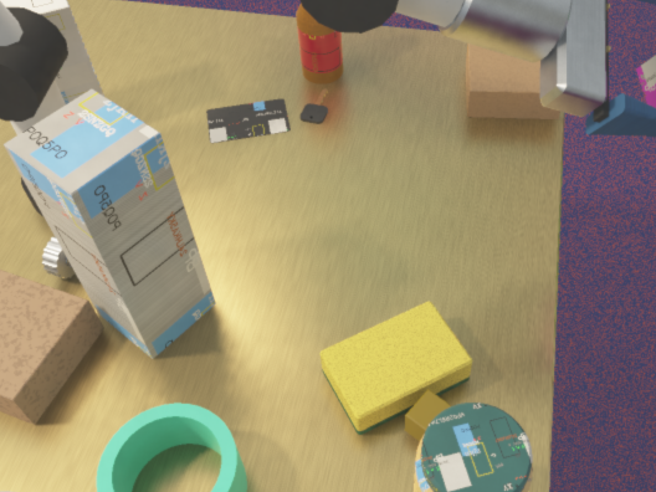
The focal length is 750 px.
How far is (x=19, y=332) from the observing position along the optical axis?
0.612 m

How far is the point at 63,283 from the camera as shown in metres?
0.696

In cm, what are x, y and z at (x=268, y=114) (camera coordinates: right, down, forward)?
(-6.3, -14.2, 82.2)

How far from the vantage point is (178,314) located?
0.634 m

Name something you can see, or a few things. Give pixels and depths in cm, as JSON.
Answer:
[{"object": "key", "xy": [314, 111], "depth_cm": 81.8}, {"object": "box", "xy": [117, 218], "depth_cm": 52.1}, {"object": "sponge", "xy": [394, 367], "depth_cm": 58.1}]

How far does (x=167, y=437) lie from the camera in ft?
1.886

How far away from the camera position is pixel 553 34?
48.6 cm

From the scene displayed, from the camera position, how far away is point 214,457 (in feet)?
1.900

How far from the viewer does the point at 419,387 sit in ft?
1.870

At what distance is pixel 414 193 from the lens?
2.422 feet
